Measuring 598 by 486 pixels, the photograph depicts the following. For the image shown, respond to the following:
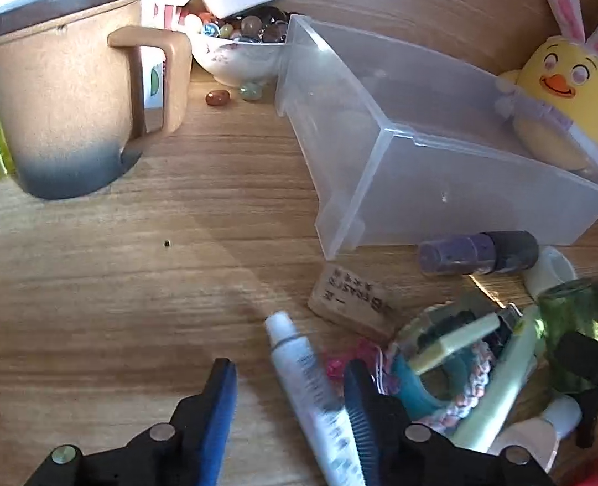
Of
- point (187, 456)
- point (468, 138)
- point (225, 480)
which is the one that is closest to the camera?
point (187, 456)

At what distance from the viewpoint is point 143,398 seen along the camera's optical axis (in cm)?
11.0

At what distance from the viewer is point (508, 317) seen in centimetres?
16.3

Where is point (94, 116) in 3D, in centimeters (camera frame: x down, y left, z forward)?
(-6.2, 9.5, 13.1)

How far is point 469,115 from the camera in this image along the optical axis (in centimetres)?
30.1

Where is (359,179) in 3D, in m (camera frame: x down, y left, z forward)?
(-0.026, -0.024, 0.134)

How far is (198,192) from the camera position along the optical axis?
183 mm

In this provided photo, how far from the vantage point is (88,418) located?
98mm

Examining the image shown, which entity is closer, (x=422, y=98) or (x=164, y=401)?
(x=164, y=401)

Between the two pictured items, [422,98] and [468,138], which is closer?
[422,98]

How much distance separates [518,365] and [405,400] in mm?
60

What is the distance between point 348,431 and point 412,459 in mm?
47

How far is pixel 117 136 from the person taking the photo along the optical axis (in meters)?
0.152

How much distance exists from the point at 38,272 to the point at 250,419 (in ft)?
0.407

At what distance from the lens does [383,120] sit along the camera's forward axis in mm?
116

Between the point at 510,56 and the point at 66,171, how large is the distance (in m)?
0.510

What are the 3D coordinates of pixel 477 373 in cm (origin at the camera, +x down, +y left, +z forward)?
(5.0, -7.2, 11.5)

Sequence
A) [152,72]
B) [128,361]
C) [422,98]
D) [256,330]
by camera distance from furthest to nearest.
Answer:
[422,98] → [152,72] → [256,330] → [128,361]

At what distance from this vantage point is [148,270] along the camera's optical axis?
0.146 m

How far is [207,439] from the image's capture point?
0.071 m

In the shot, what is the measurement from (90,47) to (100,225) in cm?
9.1

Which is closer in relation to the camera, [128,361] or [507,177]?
[128,361]

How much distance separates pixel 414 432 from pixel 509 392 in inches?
2.96
